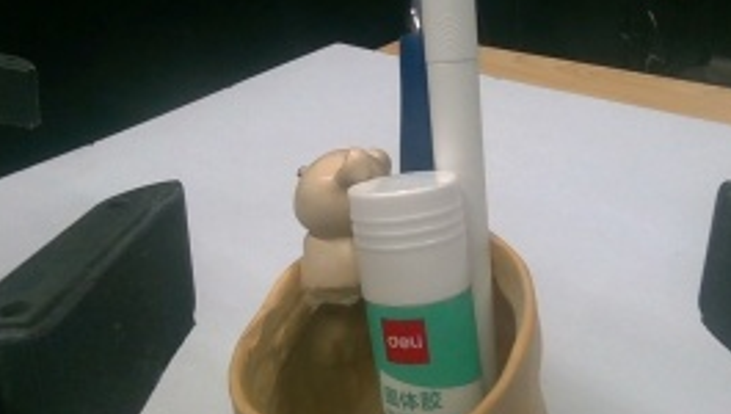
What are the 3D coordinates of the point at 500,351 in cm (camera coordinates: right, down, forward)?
(3.6, 3.8, 16.1)

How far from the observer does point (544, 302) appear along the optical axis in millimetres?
245

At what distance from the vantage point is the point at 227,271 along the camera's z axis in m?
0.297

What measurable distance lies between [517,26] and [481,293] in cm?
136.1

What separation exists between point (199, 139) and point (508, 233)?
0.814 feet

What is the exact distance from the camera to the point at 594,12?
1.360 meters

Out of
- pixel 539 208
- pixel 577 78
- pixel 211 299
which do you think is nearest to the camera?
pixel 211 299

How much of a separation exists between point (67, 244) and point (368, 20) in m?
1.375

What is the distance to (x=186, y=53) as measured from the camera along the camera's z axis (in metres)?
1.019

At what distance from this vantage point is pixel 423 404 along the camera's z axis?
137 mm

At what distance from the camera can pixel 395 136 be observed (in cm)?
39.8

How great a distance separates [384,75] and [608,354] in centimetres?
33.5

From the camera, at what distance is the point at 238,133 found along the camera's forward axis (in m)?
0.437

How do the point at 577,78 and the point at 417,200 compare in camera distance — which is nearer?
the point at 417,200

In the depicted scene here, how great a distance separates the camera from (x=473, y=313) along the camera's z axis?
5.60 inches

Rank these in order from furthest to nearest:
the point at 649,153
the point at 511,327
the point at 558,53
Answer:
the point at 558,53 → the point at 649,153 → the point at 511,327

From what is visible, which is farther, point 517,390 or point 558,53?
point 558,53

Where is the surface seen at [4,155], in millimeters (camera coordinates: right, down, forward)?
(-460, -66, 771)

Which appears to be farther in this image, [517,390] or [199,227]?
[199,227]

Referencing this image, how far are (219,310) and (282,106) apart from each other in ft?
0.767

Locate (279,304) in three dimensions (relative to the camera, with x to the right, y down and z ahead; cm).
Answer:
(-2.1, 2.5, 15.4)

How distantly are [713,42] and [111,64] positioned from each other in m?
1.716

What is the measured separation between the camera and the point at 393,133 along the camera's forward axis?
0.401m
